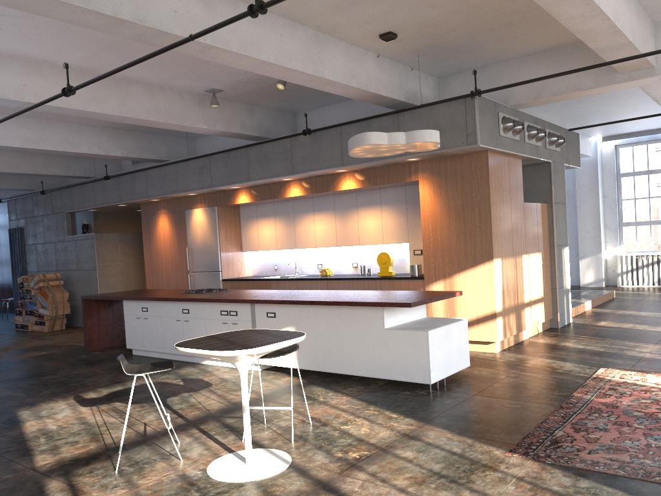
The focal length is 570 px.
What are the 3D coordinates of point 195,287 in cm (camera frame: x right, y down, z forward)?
(-318, 53, 1139)

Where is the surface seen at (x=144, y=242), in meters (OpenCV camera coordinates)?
(-4.59, -0.39, 12.46)

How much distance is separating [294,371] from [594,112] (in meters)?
8.49

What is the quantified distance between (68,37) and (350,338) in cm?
445

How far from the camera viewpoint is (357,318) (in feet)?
20.9

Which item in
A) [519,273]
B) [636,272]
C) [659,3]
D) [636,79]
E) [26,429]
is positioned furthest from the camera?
[636,272]

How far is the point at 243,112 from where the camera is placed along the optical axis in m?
9.30

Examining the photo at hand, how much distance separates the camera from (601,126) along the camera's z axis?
13539 millimetres

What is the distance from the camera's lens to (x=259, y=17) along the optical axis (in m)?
5.66

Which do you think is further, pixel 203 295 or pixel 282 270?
pixel 282 270

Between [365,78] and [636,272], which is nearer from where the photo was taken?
[365,78]

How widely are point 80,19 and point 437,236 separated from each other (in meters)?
5.14

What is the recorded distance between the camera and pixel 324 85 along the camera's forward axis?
22.1 ft

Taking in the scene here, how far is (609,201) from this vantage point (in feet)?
50.4

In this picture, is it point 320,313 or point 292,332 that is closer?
point 292,332

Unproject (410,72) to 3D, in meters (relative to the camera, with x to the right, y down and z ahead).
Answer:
(0.77, -2.61, 7.91)

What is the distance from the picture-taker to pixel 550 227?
933 cm

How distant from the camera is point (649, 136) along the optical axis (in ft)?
48.3

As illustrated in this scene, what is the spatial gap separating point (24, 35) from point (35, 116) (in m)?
3.82

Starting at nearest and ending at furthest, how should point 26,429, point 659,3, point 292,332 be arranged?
point 292,332
point 26,429
point 659,3

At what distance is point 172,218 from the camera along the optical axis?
1180 centimetres

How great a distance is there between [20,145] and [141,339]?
3750 mm

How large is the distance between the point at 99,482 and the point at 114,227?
10.3 meters
